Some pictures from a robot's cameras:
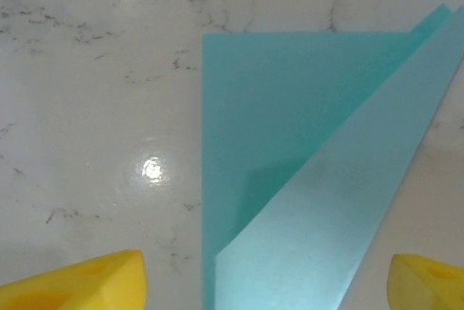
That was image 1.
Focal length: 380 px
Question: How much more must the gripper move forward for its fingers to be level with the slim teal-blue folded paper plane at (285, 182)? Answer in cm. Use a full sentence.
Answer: In the pointing direction, the distance still to close between the jaws and the slim teal-blue folded paper plane at (285, 182) is 3.8 centimeters.

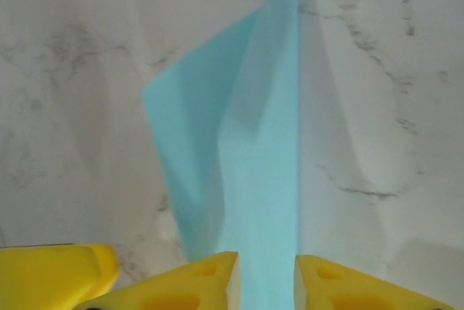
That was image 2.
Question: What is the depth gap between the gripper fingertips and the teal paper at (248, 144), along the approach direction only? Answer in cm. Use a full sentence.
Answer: Ignoring sideways offset, the teal paper at (248, 144) is ahead of the fingertips along the tool axis by 6.0 centimeters.

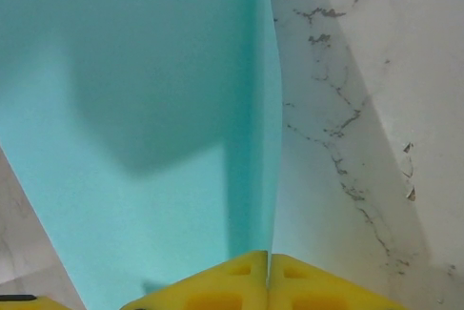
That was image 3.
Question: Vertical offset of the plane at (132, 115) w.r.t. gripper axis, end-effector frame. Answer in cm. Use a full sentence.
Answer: The up/down offset of the plane at (132, 115) from the tool axis, in the end effector's frame, is 2.7 centimeters up.

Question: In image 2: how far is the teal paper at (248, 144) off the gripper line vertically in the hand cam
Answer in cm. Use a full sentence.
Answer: According to the wrist camera, the teal paper at (248, 144) sits relative to the claw's center line at 0.5 centimeters up.

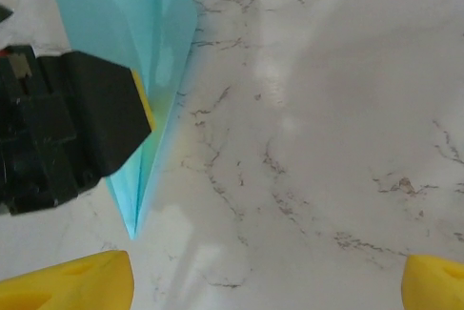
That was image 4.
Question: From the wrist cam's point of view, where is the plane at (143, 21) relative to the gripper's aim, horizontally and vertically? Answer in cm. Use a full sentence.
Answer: The end effector points straight at the plane at (143, 21) after shifting 8.2 centimeters left and 3.3 centimeters up.

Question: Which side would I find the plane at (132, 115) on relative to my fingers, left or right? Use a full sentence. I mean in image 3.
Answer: The lateral correction needed for the plane at (132, 115) is to the left.

